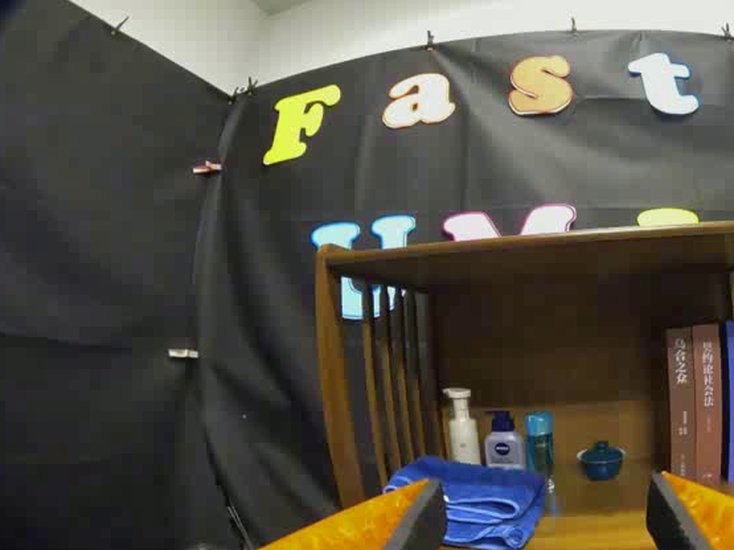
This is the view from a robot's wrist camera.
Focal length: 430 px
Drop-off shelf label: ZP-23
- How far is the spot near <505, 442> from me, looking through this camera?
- 58.4 cm.
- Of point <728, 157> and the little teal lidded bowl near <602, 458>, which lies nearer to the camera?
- The little teal lidded bowl near <602, 458>.
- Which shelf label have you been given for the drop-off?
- Shelf label ZP-23
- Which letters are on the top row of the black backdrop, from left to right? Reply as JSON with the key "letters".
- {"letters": "Fast"}
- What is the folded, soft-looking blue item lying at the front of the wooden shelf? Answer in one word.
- Towel
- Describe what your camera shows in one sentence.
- A wooden shelf holds a folded blue cloth, a few bottles, a small teal lidded pot and some upright books, in front of black curtains decorated with large colourful letters, with your orange and black gripper fingers at the bottom.
